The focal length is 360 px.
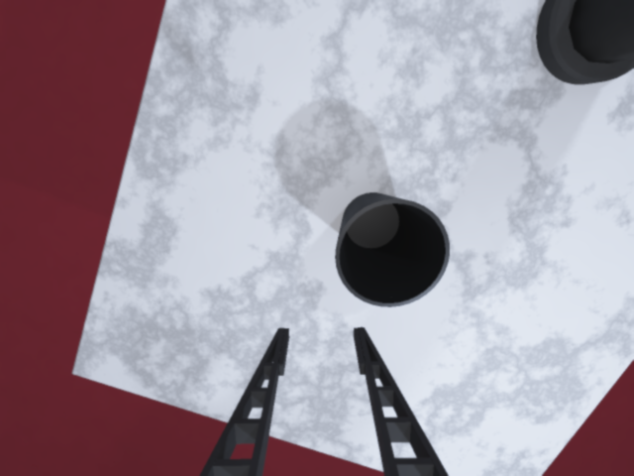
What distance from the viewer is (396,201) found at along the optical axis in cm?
23.6

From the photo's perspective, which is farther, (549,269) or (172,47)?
(549,269)

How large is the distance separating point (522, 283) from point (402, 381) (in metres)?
0.16

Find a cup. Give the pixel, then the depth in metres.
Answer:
[390,250], 0.325 metres

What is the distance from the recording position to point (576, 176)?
1.067 ft

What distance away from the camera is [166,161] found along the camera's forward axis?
318mm

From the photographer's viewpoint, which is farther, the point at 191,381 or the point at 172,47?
the point at 191,381

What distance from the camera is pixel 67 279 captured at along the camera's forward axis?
1098 mm

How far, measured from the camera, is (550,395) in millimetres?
398

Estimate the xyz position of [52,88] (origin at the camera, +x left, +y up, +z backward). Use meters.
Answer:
(0.696, 0.393, -0.937)

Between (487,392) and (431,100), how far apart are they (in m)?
0.32

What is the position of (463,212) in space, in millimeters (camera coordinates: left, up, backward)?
(-138, 24, -335)

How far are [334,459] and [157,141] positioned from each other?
4.519 ft

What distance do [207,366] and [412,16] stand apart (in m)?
0.38

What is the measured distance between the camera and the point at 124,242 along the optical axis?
34.0 cm

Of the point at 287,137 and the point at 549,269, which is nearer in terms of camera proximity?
the point at 287,137

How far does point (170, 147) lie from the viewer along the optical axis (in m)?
0.31

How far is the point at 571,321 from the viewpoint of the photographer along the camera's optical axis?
371mm
